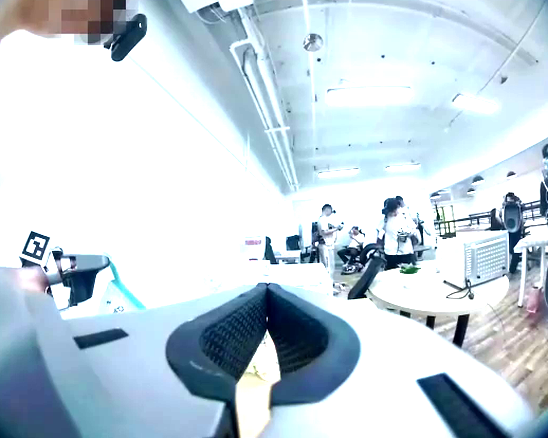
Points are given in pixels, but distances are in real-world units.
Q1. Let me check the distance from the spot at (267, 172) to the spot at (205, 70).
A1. 248 centimetres

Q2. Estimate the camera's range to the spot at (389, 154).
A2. 454 centimetres

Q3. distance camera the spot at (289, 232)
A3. 533 centimetres

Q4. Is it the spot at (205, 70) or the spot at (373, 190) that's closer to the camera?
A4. The spot at (205, 70)

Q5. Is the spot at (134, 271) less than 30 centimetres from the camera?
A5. No

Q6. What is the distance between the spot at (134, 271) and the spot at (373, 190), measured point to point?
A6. 595 centimetres

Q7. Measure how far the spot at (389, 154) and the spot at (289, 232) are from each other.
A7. 441 centimetres

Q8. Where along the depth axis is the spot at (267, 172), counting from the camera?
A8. 358 centimetres

